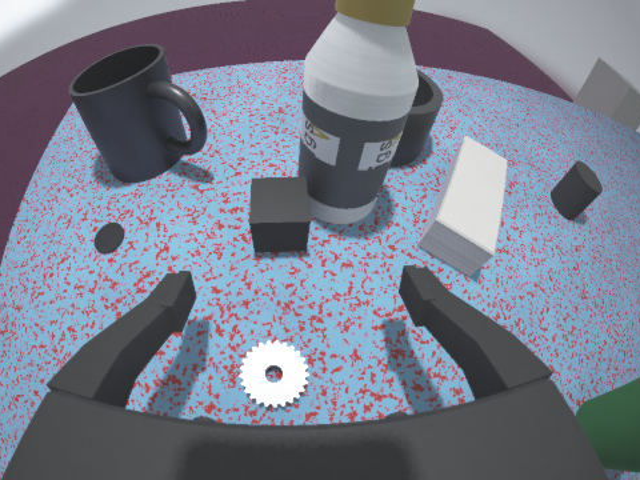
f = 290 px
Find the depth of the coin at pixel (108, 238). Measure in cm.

14.9cm

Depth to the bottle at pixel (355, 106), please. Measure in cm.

10.5cm

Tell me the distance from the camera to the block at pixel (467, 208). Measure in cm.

15.4cm

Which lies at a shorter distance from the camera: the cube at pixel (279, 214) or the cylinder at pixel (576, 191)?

the cube

